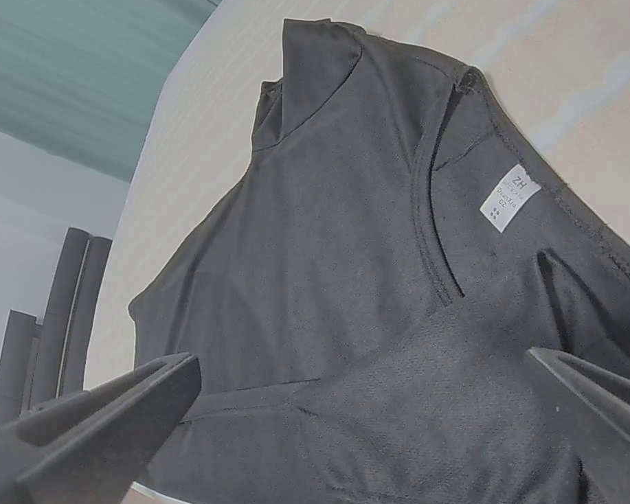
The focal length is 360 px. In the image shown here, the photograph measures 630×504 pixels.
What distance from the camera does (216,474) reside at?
0.302 m

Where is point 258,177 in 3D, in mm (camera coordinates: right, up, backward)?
(-59, 75, -362)

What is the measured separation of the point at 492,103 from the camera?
175 mm

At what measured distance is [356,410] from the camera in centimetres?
20.1

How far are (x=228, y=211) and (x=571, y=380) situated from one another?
1.227 ft

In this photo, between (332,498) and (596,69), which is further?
(332,498)

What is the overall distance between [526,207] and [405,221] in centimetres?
7.4

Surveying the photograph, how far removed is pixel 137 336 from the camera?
1.876 ft

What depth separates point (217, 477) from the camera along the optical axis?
30.0 cm

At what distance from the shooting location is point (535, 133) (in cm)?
15.5

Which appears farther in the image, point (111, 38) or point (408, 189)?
point (111, 38)

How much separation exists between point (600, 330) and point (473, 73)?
0.527 ft

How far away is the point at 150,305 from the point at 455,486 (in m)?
0.515

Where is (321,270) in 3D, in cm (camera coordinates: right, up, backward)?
(0.5, -1.3, -25.4)

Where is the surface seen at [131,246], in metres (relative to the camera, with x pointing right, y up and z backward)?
(-0.437, 0.002, -0.813)

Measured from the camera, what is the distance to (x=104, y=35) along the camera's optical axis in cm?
148.7

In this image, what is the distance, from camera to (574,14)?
140 mm

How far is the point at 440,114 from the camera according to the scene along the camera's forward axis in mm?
202

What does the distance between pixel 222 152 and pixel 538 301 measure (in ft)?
1.494

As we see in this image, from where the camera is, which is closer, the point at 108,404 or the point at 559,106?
the point at 108,404

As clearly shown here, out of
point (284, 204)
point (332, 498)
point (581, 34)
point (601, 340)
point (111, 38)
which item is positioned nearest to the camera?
point (601, 340)

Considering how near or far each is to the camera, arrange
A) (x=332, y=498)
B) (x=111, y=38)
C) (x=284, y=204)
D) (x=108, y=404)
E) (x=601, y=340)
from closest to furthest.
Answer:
(x=108, y=404) → (x=601, y=340) → (x=332, y=498) → (x=284, y=204) → (x=111, y=38)

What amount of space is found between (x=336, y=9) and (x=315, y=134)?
189 mm
